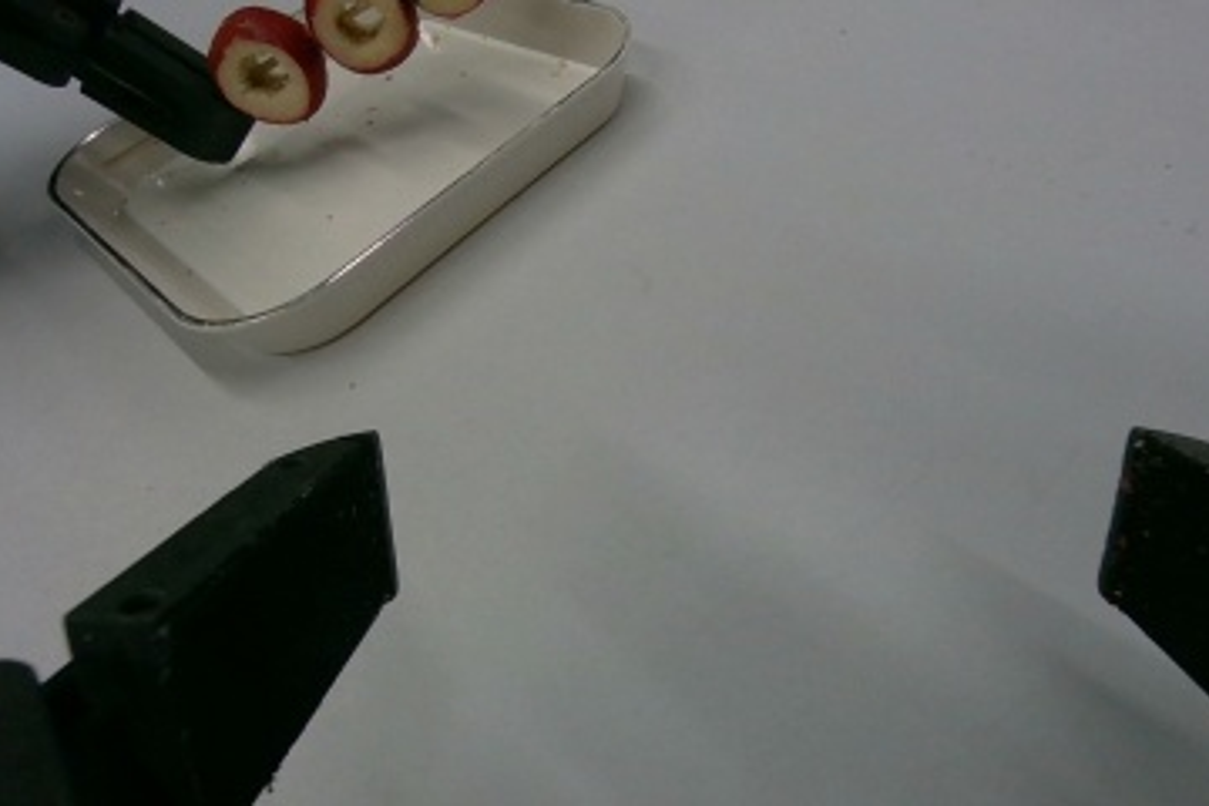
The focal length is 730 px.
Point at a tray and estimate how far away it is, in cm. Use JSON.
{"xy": [260, 246], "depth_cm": 21.1}
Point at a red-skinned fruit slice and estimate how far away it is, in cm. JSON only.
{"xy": [266, 55], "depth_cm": 20.6}
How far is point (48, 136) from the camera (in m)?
0.292
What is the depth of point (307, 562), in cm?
7.1
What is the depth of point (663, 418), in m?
0.150
